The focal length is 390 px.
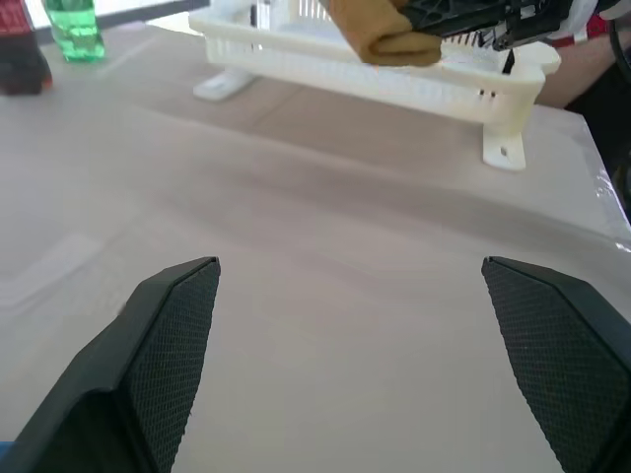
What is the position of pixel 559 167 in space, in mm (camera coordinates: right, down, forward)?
(272, -80, 424)

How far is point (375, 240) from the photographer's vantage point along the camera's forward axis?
303mm

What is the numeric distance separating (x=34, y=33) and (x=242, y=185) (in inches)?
12.13

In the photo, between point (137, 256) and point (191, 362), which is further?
point (137, 256)

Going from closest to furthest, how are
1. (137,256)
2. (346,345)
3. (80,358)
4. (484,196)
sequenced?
(80,358) < (346,345) < (137,256) < (484,196)

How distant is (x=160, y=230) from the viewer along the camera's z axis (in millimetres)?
296

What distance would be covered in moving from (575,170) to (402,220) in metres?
0.238

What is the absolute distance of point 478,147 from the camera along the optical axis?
442mm

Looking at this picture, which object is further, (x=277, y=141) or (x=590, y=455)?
(x=277, y=141)

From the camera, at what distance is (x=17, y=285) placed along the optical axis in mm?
246

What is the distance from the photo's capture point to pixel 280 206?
0.329 m

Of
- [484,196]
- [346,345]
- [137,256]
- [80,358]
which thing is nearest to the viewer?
[80,358]

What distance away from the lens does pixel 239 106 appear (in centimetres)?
47.9

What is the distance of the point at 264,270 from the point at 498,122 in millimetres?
257

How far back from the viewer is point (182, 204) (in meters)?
0.322

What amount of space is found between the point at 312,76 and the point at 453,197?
0.595 feet

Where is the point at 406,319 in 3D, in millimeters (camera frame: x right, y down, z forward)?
(58, 51, 244)

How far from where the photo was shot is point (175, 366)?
0.072m

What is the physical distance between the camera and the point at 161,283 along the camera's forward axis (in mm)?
78

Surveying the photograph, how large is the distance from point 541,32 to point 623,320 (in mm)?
230

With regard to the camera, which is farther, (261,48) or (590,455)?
(261,48)

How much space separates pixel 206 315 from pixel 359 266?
7.69 inches

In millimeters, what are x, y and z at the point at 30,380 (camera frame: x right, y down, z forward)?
(-147, 74, 200)
